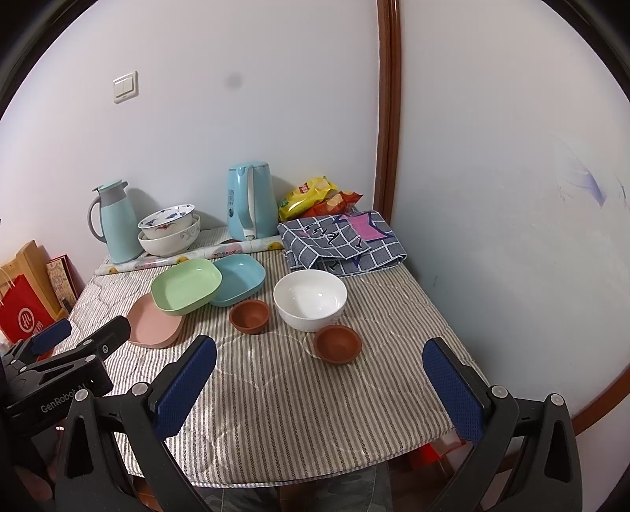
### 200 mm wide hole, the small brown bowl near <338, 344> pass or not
Yes.

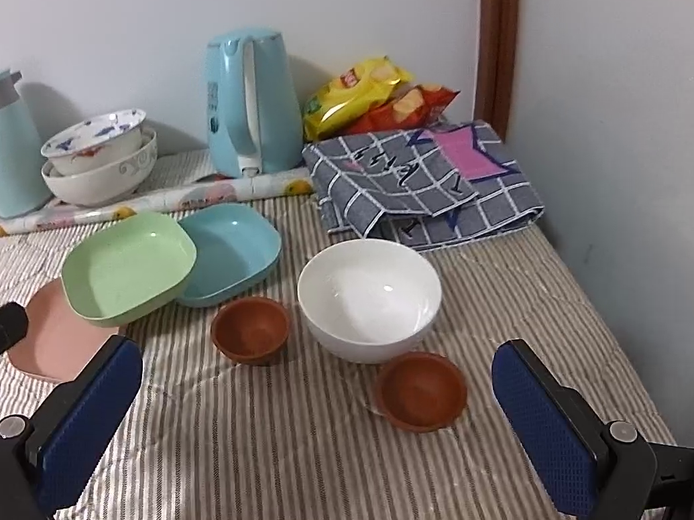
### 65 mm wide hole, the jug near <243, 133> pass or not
No.

